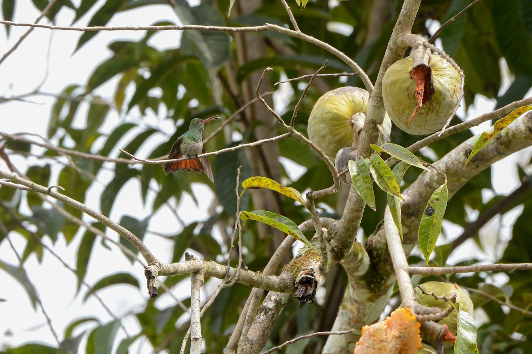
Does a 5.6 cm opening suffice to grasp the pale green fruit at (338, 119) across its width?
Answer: no
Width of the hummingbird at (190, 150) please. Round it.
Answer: 6 cm
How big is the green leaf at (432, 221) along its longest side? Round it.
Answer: 11 cm
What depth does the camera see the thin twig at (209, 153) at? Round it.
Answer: 110 cm
